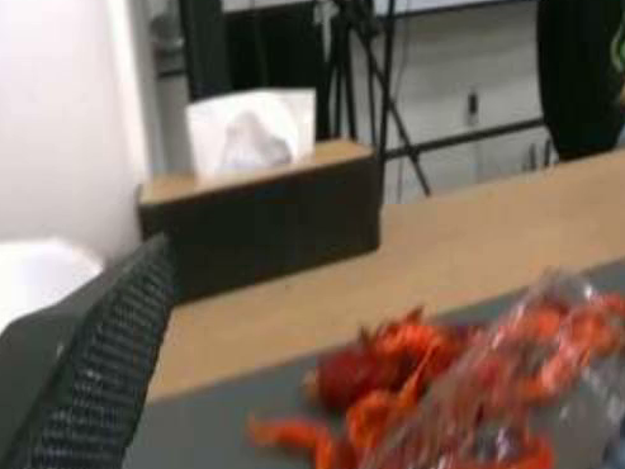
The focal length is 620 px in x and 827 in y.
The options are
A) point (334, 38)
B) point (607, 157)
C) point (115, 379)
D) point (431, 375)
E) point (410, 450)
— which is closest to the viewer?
point (115, 379)

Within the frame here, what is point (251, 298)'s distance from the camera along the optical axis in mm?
577

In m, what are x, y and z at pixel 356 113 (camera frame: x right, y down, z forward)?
(0.176, -0.352, 2.366)

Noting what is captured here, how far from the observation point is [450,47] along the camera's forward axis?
9.201 ft

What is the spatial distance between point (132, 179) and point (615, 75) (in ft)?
5.350

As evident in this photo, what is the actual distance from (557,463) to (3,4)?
1.774ft

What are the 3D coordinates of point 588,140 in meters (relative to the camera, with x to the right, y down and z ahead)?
(0.873, -0.222, 1.853)

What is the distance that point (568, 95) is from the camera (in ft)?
6.097

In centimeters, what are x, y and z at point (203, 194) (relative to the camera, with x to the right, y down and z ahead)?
(-9.5, -2.7, 55.6)

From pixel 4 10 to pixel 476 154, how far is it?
8.607 ft

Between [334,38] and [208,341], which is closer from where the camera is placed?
[208,341]

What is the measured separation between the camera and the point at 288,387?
441mm

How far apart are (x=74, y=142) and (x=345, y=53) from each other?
1706 mm

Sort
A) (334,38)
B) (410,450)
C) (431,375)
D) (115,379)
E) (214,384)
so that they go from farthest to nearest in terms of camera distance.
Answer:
(334,38) → (214,384) → (431,375) → (410,450) → (115,379)

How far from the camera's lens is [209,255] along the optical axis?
570 millimetres

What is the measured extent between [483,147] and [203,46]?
2399 mm

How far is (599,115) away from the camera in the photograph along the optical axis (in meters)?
1.811

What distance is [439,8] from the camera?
8.317ft

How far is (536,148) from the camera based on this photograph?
301.7cm

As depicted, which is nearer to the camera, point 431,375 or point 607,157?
point 431,375

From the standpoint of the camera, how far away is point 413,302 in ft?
1.757

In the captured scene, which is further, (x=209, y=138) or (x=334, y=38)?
(x=334, y=38)

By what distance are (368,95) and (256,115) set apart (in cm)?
191.2
